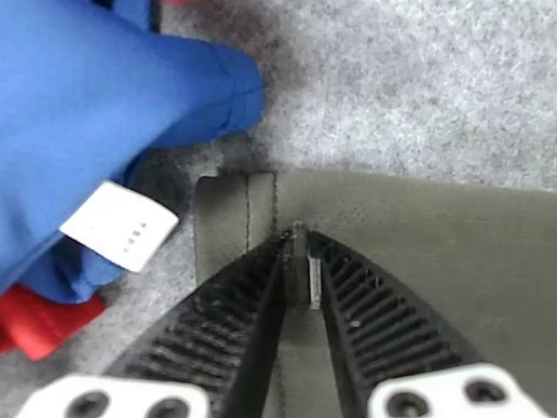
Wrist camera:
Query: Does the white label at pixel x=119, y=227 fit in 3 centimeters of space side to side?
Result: yes
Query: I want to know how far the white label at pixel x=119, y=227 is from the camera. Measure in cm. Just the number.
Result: 8.9
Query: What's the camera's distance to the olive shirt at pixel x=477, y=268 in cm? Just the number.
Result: 12.3
